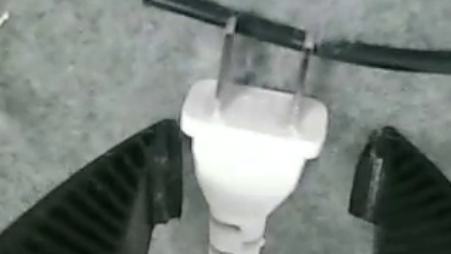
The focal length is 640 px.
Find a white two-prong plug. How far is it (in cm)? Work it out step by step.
Pixel: (255, 135)
Endpoints: (182, 114), (300, 178)
Size in the image = √((300 − 182)² + (178 − 114)²) = 134 px
Physical size ≈ 2.4 cm
Depth = focal length × physical size ÷ size in the image = 640 × 2.4 ÷ 134 = 11.5 cm
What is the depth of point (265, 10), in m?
0.112
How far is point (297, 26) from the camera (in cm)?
11.3
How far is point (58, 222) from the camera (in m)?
0.097
